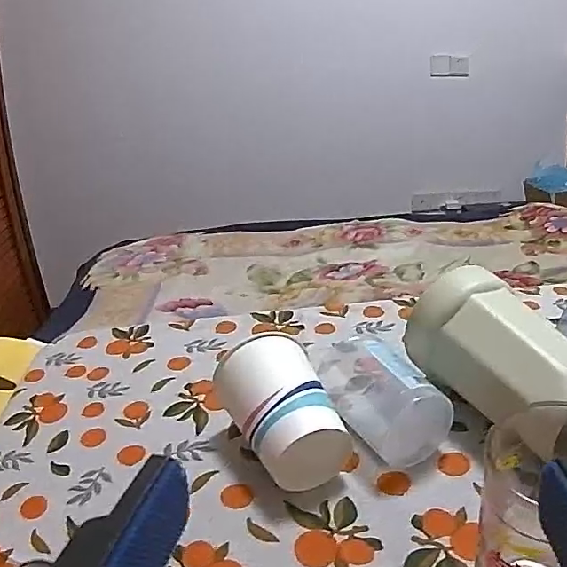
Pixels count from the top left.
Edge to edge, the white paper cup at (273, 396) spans 56 millimetres.
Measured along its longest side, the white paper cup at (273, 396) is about 101 millimetres.
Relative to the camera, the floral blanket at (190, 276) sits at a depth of 1226 millimetres.
